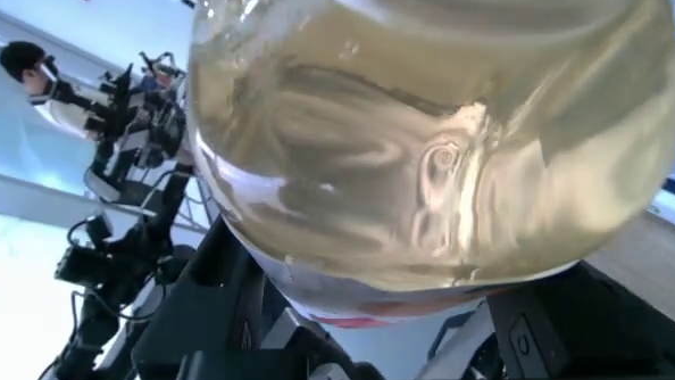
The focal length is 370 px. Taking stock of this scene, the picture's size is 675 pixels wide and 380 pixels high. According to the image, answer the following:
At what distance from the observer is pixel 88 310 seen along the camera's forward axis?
60.0 centimetres

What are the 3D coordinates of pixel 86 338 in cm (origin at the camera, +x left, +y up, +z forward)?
(41.4, -24.5, 60.2)

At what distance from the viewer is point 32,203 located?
250.8 cm

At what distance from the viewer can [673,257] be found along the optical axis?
1.382ft

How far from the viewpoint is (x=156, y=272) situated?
24.46 inches

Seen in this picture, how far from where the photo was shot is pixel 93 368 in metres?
0.64

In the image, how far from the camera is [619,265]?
17.84 inches

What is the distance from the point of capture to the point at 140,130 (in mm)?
1568

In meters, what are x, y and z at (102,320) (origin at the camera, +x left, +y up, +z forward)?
(0.388, -0.215, 0.604)

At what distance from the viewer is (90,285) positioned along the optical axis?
58.6 cm

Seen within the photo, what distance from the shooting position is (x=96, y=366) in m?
0.64

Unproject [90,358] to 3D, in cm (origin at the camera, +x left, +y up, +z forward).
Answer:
(41.9, -28.6, 61.7)
